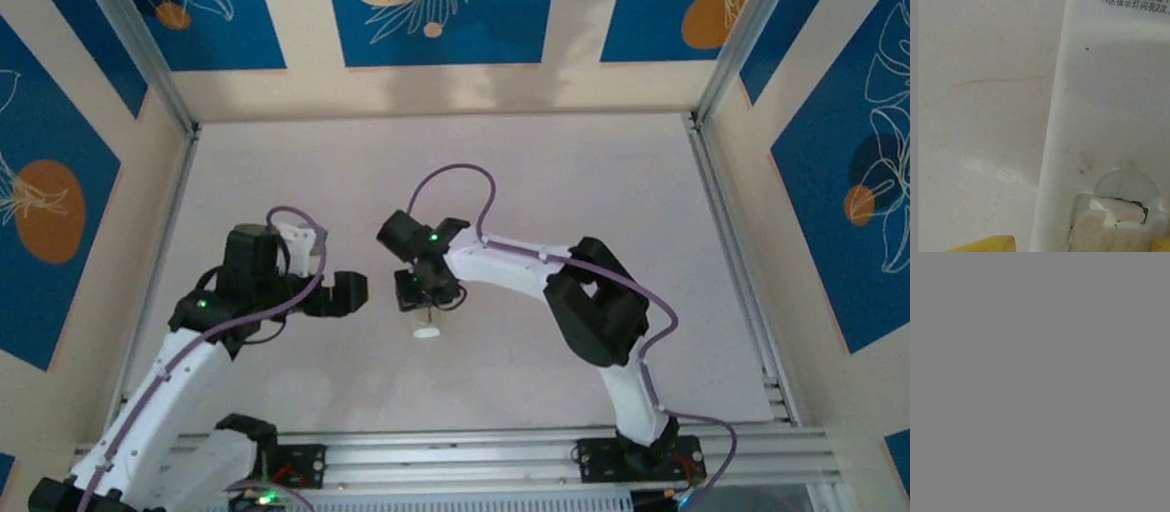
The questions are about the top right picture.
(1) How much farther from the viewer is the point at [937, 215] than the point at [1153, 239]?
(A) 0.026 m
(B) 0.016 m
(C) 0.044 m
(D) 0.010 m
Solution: C
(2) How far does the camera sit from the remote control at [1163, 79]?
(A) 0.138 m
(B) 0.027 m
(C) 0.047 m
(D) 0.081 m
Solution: D
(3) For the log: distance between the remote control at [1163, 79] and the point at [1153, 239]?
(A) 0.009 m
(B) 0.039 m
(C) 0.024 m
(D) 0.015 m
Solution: B
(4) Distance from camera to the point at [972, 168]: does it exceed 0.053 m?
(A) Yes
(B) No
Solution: A
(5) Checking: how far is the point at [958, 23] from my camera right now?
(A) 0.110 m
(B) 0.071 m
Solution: A
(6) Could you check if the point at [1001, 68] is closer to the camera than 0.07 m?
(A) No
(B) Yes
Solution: A
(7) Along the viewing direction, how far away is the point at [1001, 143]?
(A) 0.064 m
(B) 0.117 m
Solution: B
